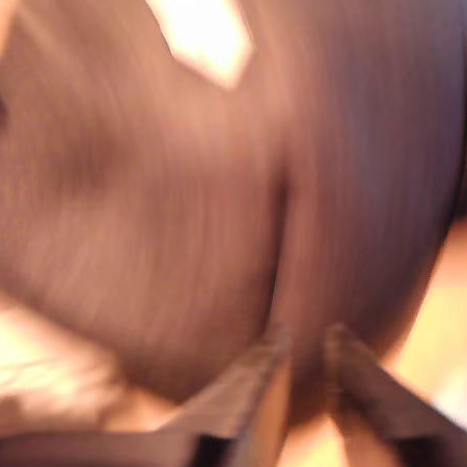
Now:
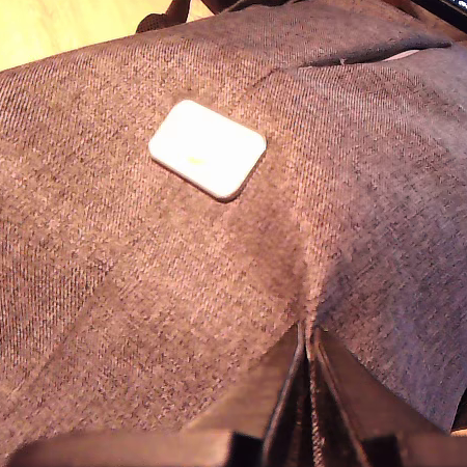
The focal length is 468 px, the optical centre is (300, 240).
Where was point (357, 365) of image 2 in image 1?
on the gripper
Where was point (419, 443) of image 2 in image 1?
on the gripper
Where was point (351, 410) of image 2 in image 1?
on the gripper
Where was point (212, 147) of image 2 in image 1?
out of view
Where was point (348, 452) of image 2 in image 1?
on the gripper
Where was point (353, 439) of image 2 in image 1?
on the gripper
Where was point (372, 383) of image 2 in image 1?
on the gripper
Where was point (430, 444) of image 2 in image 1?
on the gripper
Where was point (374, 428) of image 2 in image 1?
on the gripper
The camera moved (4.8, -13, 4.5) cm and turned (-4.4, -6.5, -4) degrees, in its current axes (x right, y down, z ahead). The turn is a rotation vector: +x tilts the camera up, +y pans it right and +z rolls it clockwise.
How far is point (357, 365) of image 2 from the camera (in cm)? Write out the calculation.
Match in image 1: it moves with the camera, so can't triangulate
Estimated depth ~ 10.3 cm
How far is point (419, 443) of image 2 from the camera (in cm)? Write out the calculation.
Match in image 1: it moves with the camera, so can't triangulate
Estimated depth ~ 5.6 cm
